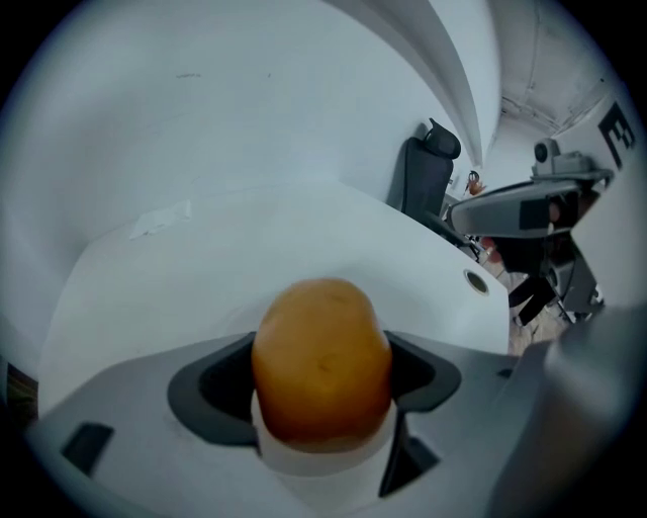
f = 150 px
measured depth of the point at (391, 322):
157 mm.
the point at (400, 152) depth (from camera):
626 mm.
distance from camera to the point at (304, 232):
242 mm.
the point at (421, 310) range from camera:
172 mm.
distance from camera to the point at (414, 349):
69 mm.
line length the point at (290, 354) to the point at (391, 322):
132 mm.
